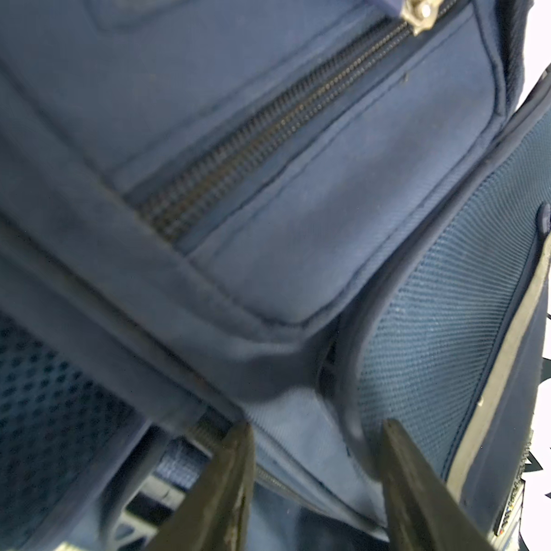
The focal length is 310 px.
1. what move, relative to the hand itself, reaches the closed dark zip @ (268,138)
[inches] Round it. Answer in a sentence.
The arm brings its fingertips to the closed dark zip @ (268,138) by translating the gripper 0 in to the left, 3 in up and 0 in forward.
